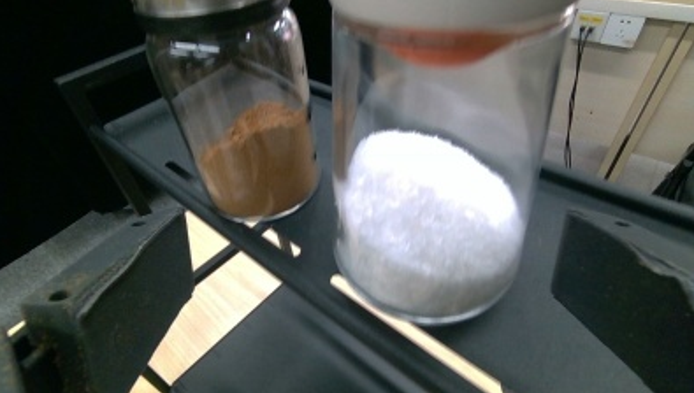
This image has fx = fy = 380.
Which of the point at (48, 92) or the point at (97, 300) is the shorter distance from the camera?
The point at (97, 300).

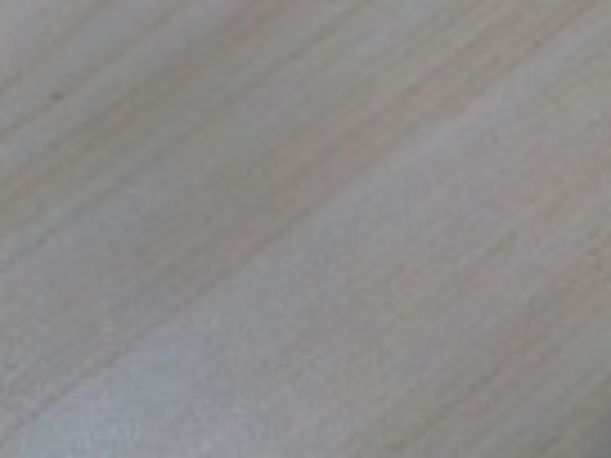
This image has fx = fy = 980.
Which of the point at (590, 33) or the point at (482, 321) is the shorter distance from the camera?
The point at (482, 321).

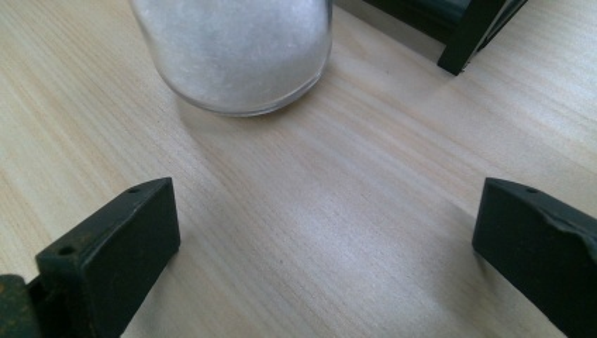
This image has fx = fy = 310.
Which of the point at (545, 88) or the point at (58, 218) is the shorter distance from the camera?
The point at (58, 218).

